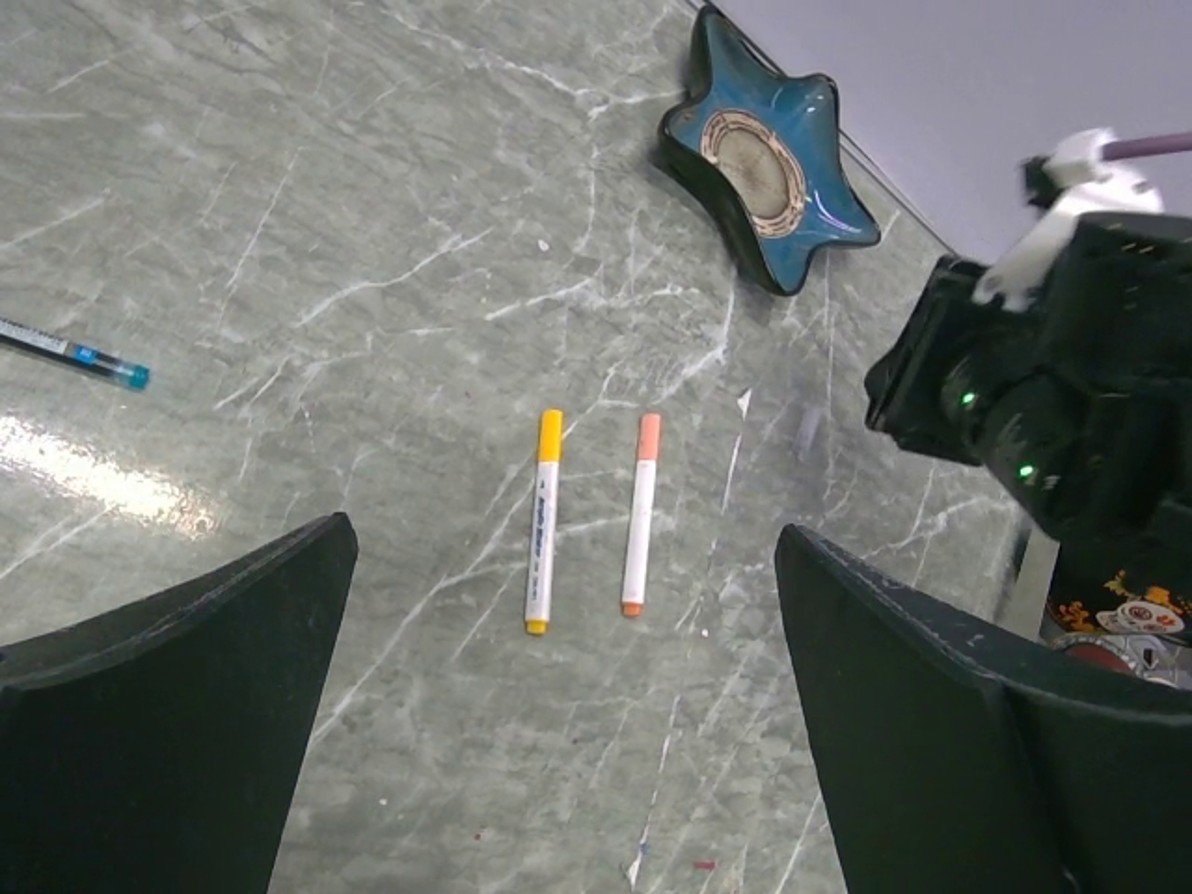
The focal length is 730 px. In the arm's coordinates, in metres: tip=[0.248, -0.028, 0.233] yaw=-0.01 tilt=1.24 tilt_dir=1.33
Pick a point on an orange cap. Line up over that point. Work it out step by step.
Orange cap: at (647, 438)
Where the gripper would land: (304, 604)
Error right in the picture ≈ 0.188 m
Error up in the picture ≈ 0.111 m
Picture right, in the arm's axes = (cos(yaw), sin(yaw)) = (cos(-0.01), sin(-0.01)) = (1.000, -0.010)
Picture up, in the arm's axes = (-sin(yaw), cos(yaw)) = (0.010, 1.000)
Move = error right × picture right + error up × picture up = 0.188 × (1.000, -0.010) + 0.111 × (0.010, 1.000) = (0.189, 0.109) m
Target = tip + move = (0.248, -0.028) + (0.189, 0.109) = (0.437, 0.081) m
Length of the move = √(0.189² + 0.109²) = 0.218 m
Lined up already (within 0.02 m)? 0.218 ≥ 0.02, so no
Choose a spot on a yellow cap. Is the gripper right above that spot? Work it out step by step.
Yellow cap: at (550, 434)
Where the gripper would land: (304, 604)
Error right in the picture ≈ 0.120 m
Error up in the picture ≈ 0.101 m
Picture right, in the arm's axes = (cos(yaw), sin(yaw)) = (cos(-0.01), sin(-0.01)) = (1.000, -0.010)
Picture up, in the arm's axes = (-sin(yaw), cos(yaw)) = (0.010, 1.000)
Move = error right × picture right + error up × picture up = 0.120 × (1.000, -0.010) + 0.101 × (0.010, 1.000) = (0.121, 0.100) m
Target = tip + move = (0.248, -0.028) + (0.121, 0.100) = (0.369, 0.072) m
Length of the move = √(0.121² + 0.100²) = 0.157 m
Lined up (within 0.02 m)? 0.157 ≥ 0.02, so no
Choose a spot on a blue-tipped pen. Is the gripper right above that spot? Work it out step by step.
Blue-tipped pen: at (75, 352)
Where the gripper would land: (304, 604)
Error right in the picture ≈ -0.103 m
Error up in the picture ≈ 0.094 m
Picture right, in the arm's axes = (cos(yaw), sin(yaw)) = (cos(-0.01), sin(-0.01)) = (1.000, -0.010)
Picture up, in the arm's axes = (-sin(yaw), cos(yaw)) = (0.010, 1.000)
Move = error right × picture right + error up × picture up = -0.103 × (1.000, -0.010) + 0.094 × (0.010, 1.000) = (-0.102, 0.095) m
Target = tip + move = (0.248, -0.028) + (-0.102, 0.095) = (0.146, 0.067) m
Length of the move = √((-0.102)² + 0.095²) = 0.139 m
Lined up (within 0.02 m)? 0.139 ≥ 0.02, so no
